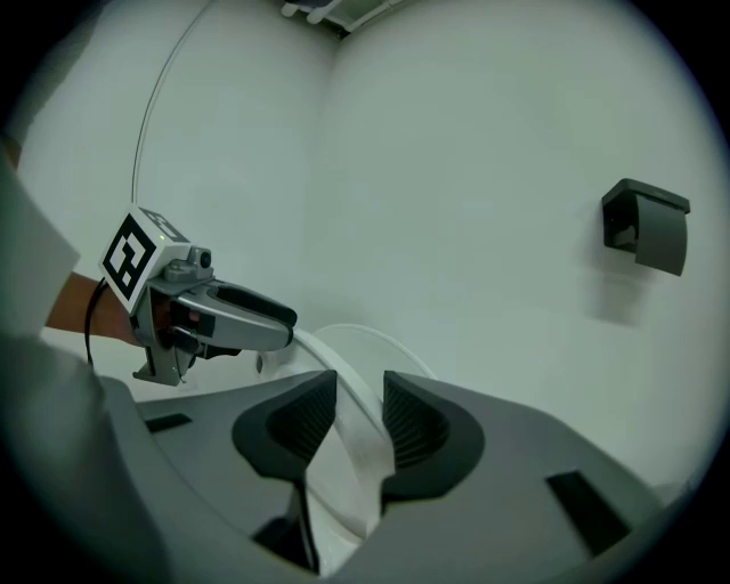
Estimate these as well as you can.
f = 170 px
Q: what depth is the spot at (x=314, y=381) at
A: I'd say 85 millimeters.
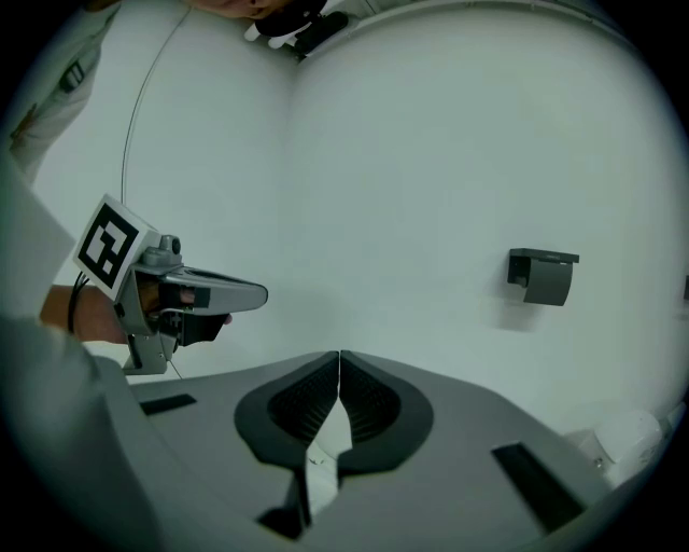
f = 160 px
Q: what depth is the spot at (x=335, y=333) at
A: I'd say 731 millimeters.
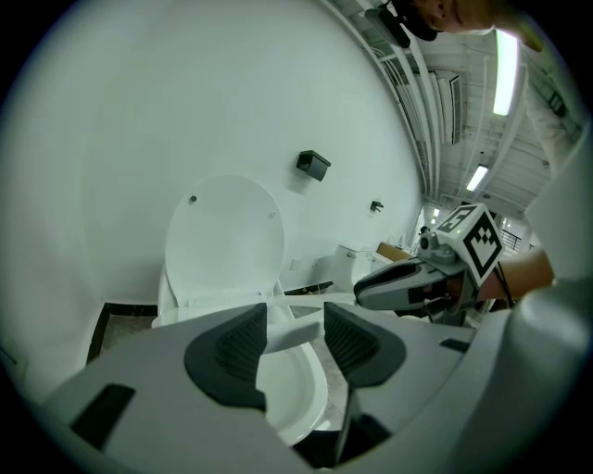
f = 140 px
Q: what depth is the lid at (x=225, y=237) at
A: I'd say 391 millimeters.
